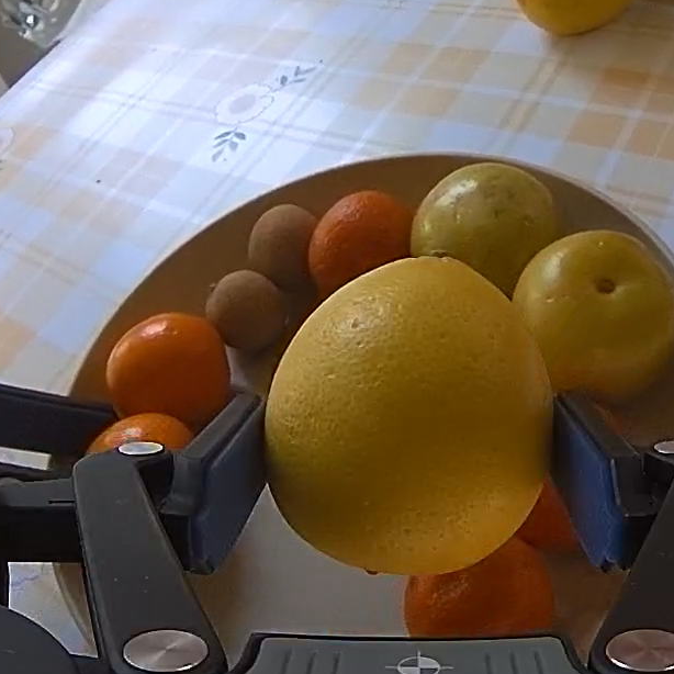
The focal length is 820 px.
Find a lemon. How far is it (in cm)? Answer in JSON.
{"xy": [406, 419], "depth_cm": 11.4}
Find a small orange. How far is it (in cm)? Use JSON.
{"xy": [504, 593], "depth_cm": 16.5}
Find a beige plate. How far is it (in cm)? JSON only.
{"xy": [272, 583], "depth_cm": 21.0}
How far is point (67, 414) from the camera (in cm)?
21.9
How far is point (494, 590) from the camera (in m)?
0.165
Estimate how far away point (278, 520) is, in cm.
22.4
